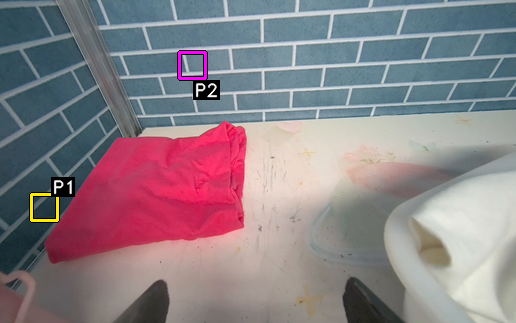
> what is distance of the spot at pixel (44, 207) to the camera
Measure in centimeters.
29.2
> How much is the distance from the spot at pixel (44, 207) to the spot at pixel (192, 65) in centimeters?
32.8
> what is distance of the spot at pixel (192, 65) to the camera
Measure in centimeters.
41.7
